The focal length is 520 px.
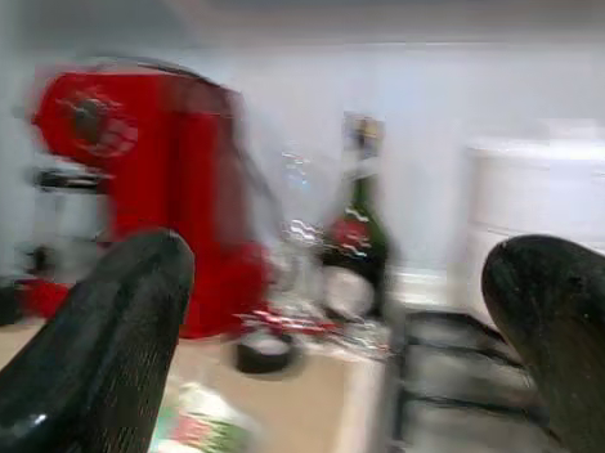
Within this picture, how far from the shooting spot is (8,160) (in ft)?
2.78

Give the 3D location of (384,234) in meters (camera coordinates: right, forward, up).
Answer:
(0.093, 0.600, -0.009)

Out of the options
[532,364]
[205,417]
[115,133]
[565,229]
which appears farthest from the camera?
[115,133]

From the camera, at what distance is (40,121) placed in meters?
0.56

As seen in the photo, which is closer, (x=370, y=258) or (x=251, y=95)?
(x=370, y=258)

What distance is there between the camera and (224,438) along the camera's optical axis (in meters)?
0.21

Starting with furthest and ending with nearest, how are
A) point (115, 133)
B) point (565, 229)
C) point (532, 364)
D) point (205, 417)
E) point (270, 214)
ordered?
point (270, 214)
point (115, 133)
point (565, 229)
point (205, 417)
point (532, 364)

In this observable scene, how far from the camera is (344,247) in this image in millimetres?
590

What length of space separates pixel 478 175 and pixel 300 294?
0.888ft

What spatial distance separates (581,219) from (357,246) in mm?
238

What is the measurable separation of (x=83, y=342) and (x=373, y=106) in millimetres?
650

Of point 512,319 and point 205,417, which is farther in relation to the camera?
point 205,417

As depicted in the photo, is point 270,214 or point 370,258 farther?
point 270,214

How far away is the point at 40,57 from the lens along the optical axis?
82.1cm

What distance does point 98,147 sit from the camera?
53.6 centimetres

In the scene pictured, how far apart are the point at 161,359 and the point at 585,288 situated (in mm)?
64

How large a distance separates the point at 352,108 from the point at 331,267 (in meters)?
0.22

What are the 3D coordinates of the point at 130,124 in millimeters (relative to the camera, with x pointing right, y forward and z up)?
(-174, 523, 104)

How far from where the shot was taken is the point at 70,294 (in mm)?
72

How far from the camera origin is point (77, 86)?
1.753 feet

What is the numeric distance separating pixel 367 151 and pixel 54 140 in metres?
0.34

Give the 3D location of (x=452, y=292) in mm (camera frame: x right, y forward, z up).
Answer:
(188, 659, -83)

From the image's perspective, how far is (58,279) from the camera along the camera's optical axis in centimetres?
63.0
